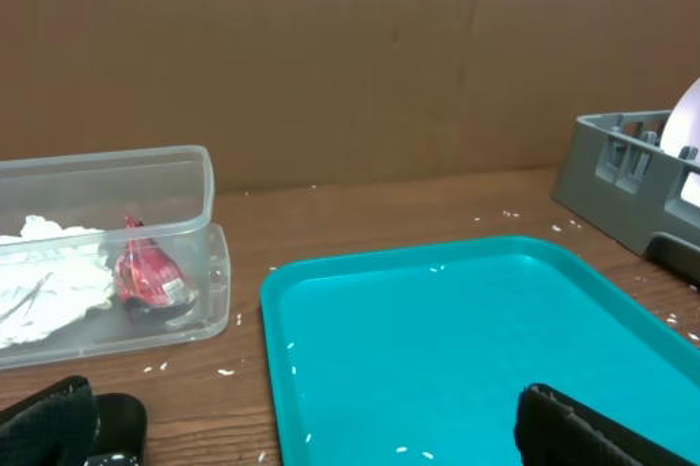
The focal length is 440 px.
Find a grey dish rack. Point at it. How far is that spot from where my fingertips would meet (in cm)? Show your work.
Where the fingertips would meet: pixel (303, 401), depth ~ 9.5 cm
Grey dish rack: pixel (621, 180), depth ~ 47.4 cm
Ahead = object depth - fingertip depth = 47.4 - 9.5 = 37.9 cm
Right of the fingertips ~ 34.2 cm
Down from the fingertips ~ -10.4 cm
Distance = sqrt(ahead**2 + right**2 + down**2) = sqrt(37.9**2 + 34.2**2 + (-10.4)**2) = 52.1 cm
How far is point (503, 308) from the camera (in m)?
0.38
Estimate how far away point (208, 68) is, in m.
0.52
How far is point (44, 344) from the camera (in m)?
0.34
